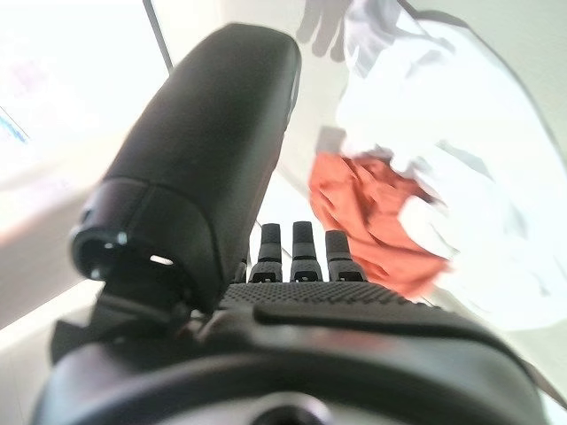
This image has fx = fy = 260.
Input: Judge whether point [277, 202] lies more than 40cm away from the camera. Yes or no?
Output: Yes.
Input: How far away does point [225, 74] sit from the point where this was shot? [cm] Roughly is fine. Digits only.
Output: 7
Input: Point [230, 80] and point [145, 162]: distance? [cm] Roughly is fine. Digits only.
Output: 3
